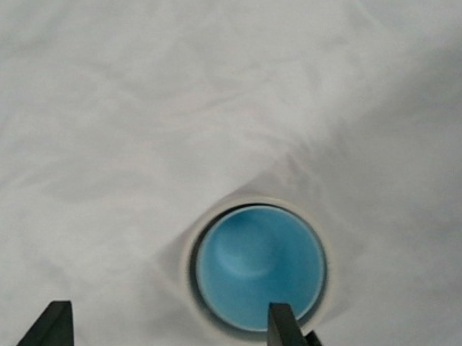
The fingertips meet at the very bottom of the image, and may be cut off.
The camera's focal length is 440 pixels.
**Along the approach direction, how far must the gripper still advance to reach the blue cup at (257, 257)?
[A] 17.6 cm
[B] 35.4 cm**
A

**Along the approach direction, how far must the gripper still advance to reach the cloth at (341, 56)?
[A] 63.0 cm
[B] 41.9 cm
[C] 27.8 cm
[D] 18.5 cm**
D

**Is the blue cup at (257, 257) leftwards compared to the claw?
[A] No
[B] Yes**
A

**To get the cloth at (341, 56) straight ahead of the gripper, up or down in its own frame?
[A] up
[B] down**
A

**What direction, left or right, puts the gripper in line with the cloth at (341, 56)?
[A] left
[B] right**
B

